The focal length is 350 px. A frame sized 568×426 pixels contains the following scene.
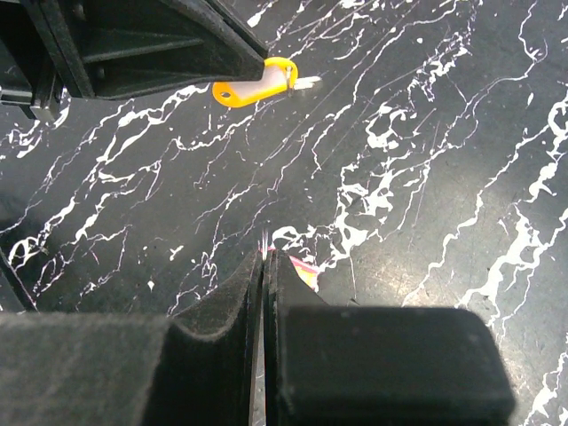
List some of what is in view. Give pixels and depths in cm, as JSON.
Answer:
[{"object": "key", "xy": [253, 87], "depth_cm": 18.1}]

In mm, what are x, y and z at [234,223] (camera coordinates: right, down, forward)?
(-42, 6, 295)

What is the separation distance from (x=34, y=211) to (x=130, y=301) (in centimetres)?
15.8

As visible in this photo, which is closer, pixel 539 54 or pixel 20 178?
pixel 539 54

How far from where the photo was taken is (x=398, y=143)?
0.920ft

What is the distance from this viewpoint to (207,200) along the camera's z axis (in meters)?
0.308

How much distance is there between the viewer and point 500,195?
0.250m

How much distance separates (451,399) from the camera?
29 mm

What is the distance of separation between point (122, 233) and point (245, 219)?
0.120 metres

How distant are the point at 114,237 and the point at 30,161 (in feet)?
0.507

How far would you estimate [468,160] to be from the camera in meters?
0.263

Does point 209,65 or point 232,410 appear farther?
point 209,65

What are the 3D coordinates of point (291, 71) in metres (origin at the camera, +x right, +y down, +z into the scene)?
(0.003, -0.073, 0.174)

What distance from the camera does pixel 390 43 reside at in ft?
1.016

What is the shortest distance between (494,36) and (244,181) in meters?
0.242

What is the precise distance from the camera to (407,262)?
252 mm

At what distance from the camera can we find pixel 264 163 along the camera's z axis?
305mm

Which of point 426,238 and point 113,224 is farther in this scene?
point 113,224
